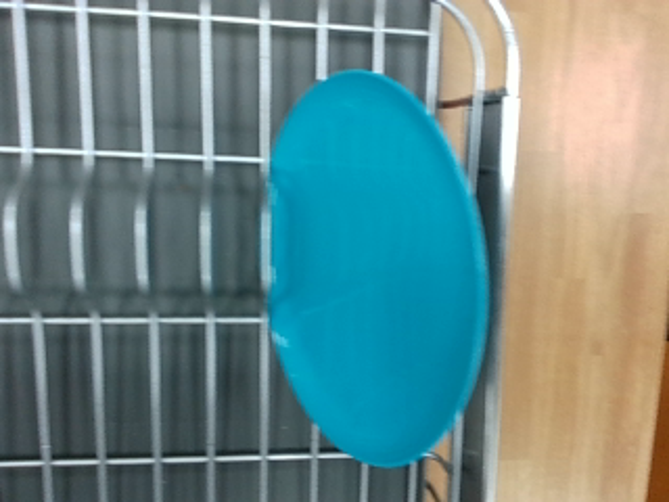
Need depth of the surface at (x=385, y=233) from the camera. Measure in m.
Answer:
about 0.289m
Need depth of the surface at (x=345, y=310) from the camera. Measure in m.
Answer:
about 0.321m
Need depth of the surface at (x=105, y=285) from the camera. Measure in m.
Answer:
about 0.369m
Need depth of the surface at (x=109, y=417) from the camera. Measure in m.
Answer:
about 0.378m
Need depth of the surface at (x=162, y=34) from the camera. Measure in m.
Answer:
about 0.355m
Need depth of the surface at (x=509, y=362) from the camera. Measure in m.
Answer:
about 0.442m
